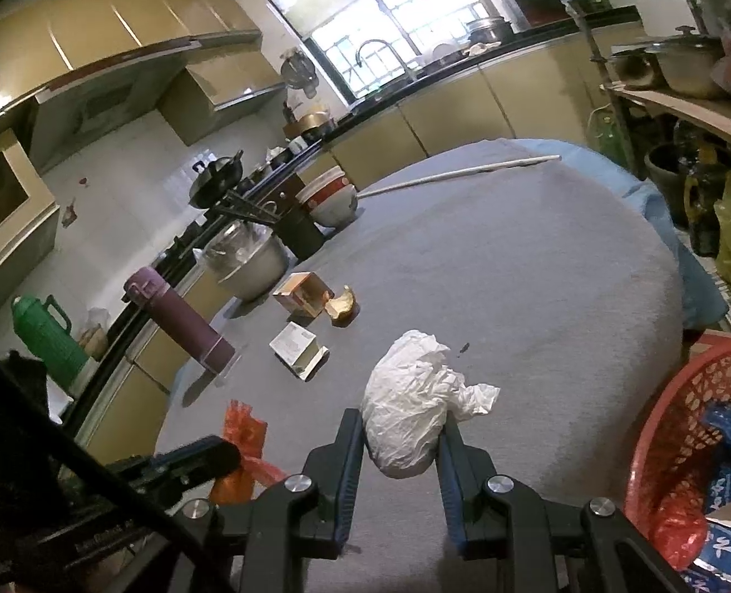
estimated depth of the red basket at (667, 437) = 16.5 cm
point-to-point distance the white crumpled bag at (411, 415)–the surface at (548, 255) = 23.9 cm
camera range to the white crumpled bag at (411, 415) = 11.1 cm
